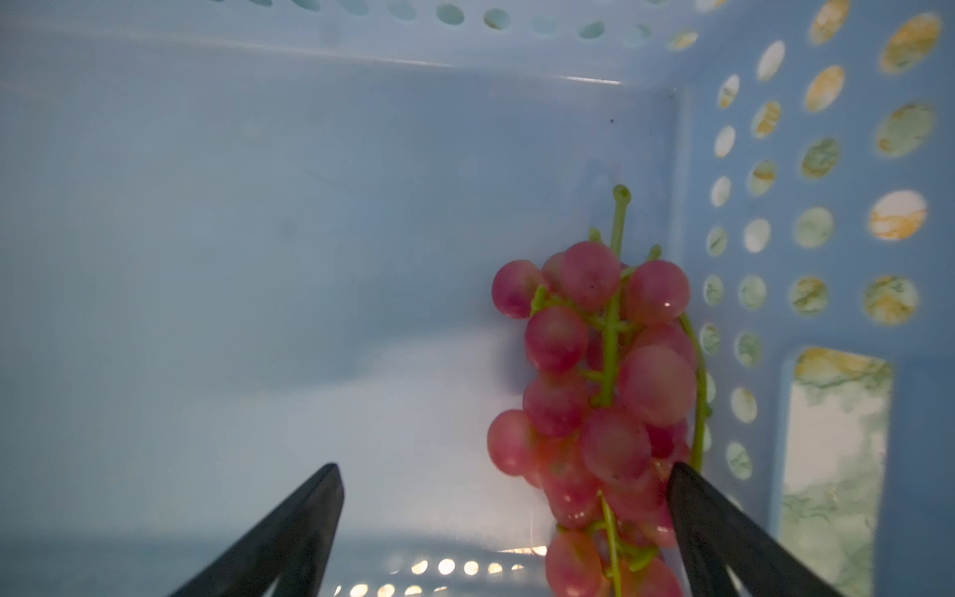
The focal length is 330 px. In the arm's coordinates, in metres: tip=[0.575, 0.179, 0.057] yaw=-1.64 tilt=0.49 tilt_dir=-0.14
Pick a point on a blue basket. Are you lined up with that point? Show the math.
Blue basket: at (258, 207)
Where the gripper would land: (496, 465)
Error right in the picture ≈ -0.089 m
Error up in the picture ≈ 0.079 m
Picture right, in the arm's axes = (cos(yaw), sin(yaw)) = (cos(-1.64), sin(-1.64)) = (-0.069, -0.998)
Picture up, in the arm's axes = (-sin(yaw), cos(yaw)) = (0.998, -0.069)
Move = error right × picture right + error up × picture up = -0.089 × (-0.069, -0.998) + 0.079 × (0.998, -0.069) = (0.085, 0.083) m
Goal = tip + move = (0.575, 0.179) + (0.085, 0.083) = (0.660, 0.262) m
Distance to move = √(0.085² + 0.083²) = 0.119 m
Lined up (within 0.02 m)? 0.119 ≥ 0.02, so no
